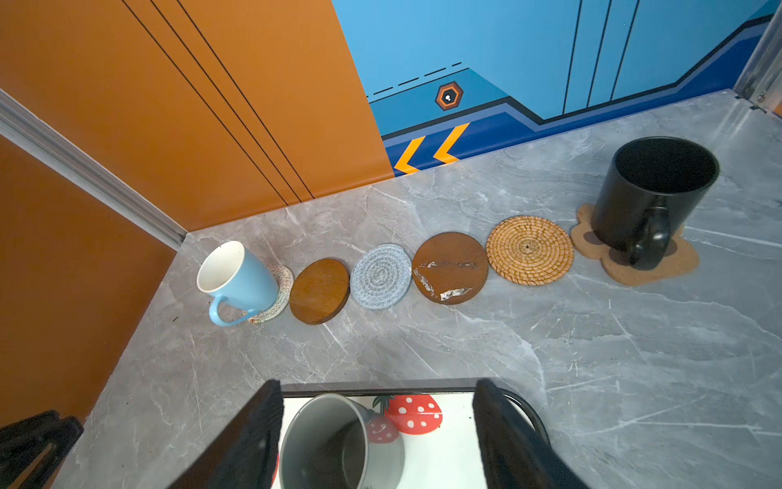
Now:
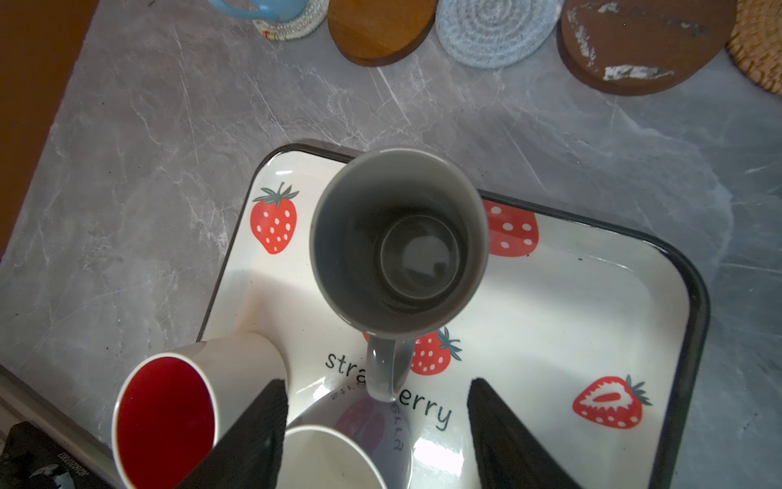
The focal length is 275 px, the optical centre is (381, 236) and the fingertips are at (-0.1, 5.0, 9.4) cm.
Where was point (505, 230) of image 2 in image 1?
[420, 412]
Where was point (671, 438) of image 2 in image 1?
out of view
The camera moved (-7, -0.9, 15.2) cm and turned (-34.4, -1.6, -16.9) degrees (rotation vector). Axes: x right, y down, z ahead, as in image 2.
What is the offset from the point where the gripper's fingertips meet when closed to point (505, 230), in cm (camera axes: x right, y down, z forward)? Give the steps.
Same point in image 1: (420, 412)
Lens distortion: small
With the camera's turn undone = (420, 412) rotated by (34.4, 1.6, 16.9) degrees = (399, 234)
Shift in x = 399 − 505 = -106 px
Pixels from centre = 399 − 381 = 18 px
Depth = (focal length × move right − pixels from centre × move ahead) ÷ shift = (275 × (-7) − 18 × 15.2) ÷ (-106) = (-1925 − 273.6) ÷ (-106) = -2198.6 ÷ (-106) = 20.7 cm
Right of the camera = (x − centre x) × depth ÷ focal length = (505 − 381) × 20.7 ÷ 275 = 9.3 cm
Down from the camera = (y − centre y) × depth ÷ focal length = (230 − 236) × 20.7 ÷ 275 = -0.5 cm
From the fingertips = (right, down, depth) − fingertips = (9.3, -0.5, 20.7) − (-0.1, 5.0, 9.4) = (9.4, -5.5, 11.3) cm
Between the fingers? no
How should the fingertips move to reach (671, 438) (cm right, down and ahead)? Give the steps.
Same point in image 1: out of view, so can't triangulate
Estimated depth ≈ 16.5 cm
Right of the camera ≈ 17.4 cm
Down from the camera ≈ 11.3 cm
From the fingertips = (right, down, depth) − fingertips = (17.4, 11.3, 16.5) − (-0.1, 5.0, 9.4) = (17.5, 6.3, 7.1) cm
Between the fingers? no
